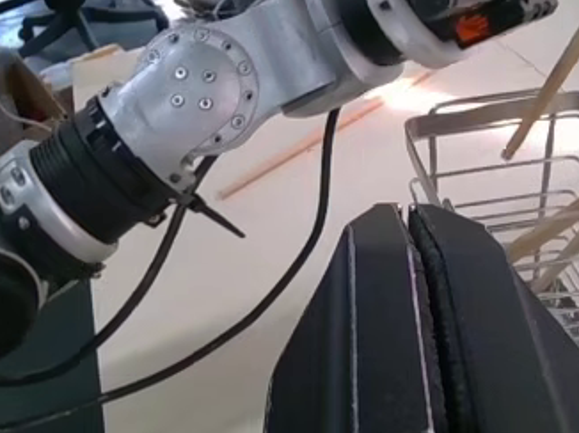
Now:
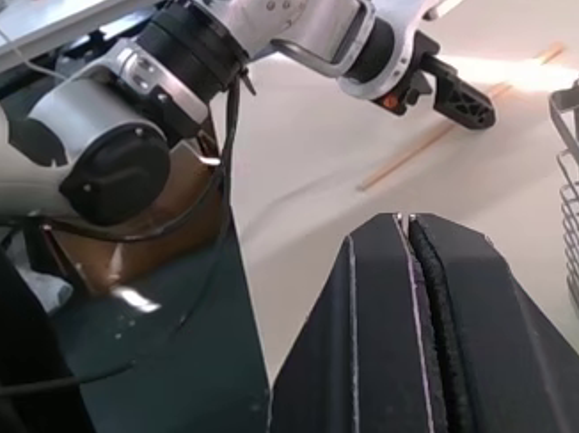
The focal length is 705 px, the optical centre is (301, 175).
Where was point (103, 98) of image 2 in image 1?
moved
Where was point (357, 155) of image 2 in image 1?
[220, 160]
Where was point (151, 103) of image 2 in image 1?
moved
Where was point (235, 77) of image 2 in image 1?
moved
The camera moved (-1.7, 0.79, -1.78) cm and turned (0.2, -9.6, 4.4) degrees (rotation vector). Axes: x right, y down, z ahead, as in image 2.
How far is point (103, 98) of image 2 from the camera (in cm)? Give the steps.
Match in image 1: it moved, so can't triangulate
Estimated depth ≈ 37.4 cm
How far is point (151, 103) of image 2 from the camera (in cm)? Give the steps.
Match in image 1: it moved, so can't triangulate
Estimated depth ≈ 38.3 cm
